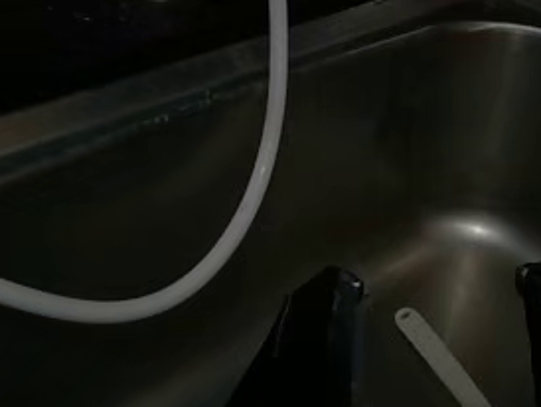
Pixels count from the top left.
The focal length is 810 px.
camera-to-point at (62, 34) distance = 420 mm
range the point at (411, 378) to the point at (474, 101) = 203 mm
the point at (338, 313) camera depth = 97 mm
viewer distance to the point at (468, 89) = 565 mm
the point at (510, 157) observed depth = 580 mm
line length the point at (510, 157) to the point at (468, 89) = 61 mm
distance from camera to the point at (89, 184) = 404 mm
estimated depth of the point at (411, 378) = 517 mm
